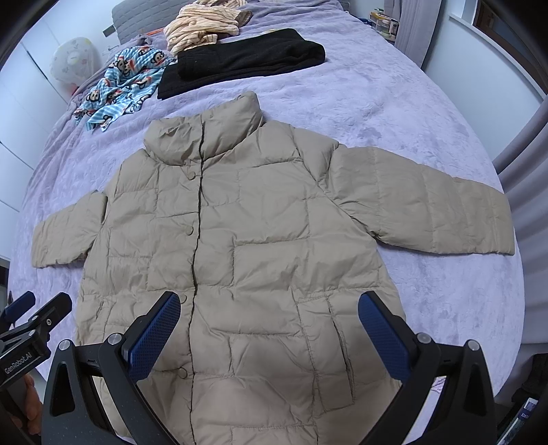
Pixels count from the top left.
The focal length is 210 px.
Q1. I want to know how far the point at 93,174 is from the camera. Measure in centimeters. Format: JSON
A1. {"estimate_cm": 41.8}

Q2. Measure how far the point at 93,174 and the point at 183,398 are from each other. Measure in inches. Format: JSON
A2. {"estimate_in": 22.7}

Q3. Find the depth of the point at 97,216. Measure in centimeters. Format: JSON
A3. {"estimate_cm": 33.0}

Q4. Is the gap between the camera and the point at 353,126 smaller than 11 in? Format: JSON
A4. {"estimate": false}

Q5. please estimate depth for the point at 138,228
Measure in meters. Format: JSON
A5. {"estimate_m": 0.316}

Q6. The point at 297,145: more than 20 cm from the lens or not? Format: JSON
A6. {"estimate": true}

